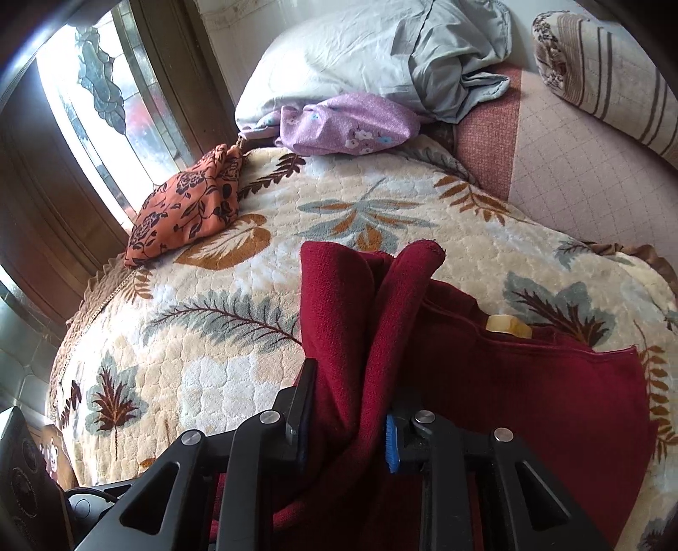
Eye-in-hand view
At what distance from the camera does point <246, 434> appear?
6.8 cm
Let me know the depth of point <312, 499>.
7.6 cm
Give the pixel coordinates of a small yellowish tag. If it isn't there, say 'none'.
<509, 326>
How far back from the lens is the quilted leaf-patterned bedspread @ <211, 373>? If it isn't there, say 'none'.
22.9 cm
